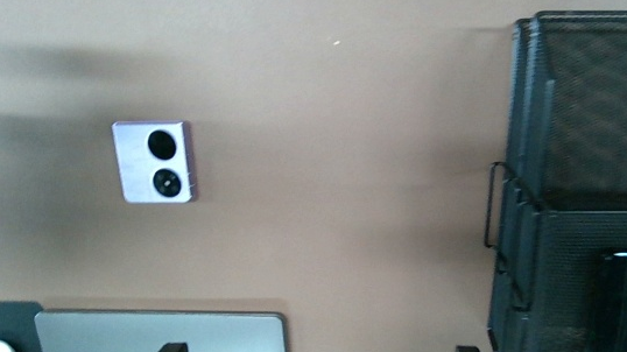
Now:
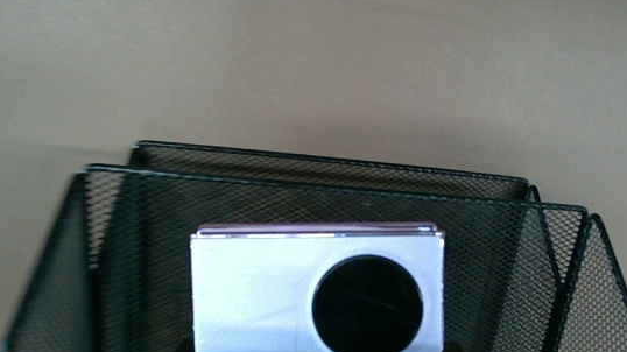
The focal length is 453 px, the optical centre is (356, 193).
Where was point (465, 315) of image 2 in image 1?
out of view
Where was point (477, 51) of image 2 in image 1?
out of view
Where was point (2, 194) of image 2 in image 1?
[437, 61]
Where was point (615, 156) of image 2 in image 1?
out of view
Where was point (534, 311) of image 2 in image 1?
out of view
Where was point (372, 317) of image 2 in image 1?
out of view
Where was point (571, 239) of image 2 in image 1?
out of view
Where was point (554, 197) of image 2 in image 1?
out of view
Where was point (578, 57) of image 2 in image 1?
out of view
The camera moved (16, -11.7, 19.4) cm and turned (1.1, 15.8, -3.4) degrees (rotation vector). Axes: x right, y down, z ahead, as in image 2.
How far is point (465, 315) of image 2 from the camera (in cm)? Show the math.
Match in image 1: out of view, so can't triangulate
Depth by eye ≈ 31.6 cm
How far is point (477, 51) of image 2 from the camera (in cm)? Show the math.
Match in image 1: out of view, so can't triangulate
Depth by eye ≈ 27.1 cm
